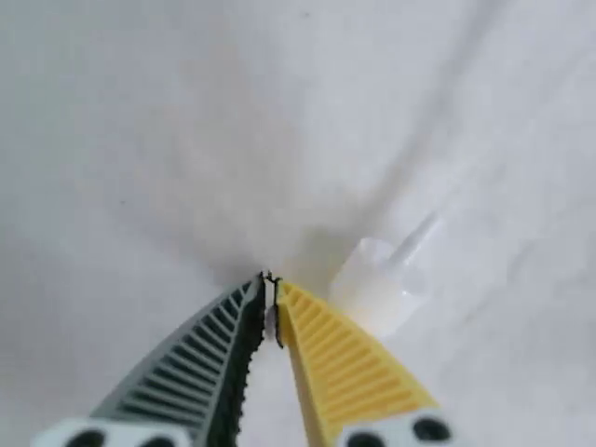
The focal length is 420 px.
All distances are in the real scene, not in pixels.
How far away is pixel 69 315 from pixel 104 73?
77 mm

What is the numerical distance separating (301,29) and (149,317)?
9.9 centimetres

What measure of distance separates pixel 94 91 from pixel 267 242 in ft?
0.211

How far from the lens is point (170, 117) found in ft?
0.388

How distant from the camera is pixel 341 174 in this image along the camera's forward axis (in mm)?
125

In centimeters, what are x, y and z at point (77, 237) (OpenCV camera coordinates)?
(-6.8, 0.4, 12.9)

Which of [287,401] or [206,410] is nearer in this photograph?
[206,410]

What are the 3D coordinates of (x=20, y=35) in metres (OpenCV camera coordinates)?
(-0.072, -0.049, 0.109)

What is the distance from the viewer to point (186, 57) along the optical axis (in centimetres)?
11.3

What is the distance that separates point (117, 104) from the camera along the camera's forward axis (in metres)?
0.116

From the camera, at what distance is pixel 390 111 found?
116 mm

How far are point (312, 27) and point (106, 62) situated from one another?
55mm

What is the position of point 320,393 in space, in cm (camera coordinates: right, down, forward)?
(0.4, 3.6, 8.9)

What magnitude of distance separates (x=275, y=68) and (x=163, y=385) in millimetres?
83

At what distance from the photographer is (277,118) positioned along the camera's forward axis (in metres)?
0.119

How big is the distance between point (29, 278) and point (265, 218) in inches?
3.03

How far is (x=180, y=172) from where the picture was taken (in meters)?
0.124

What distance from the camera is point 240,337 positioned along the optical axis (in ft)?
0.343

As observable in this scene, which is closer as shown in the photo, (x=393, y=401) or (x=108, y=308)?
(x=393, y=401)

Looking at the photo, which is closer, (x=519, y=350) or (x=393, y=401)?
(x=393, y=401)

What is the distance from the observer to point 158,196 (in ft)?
0.415
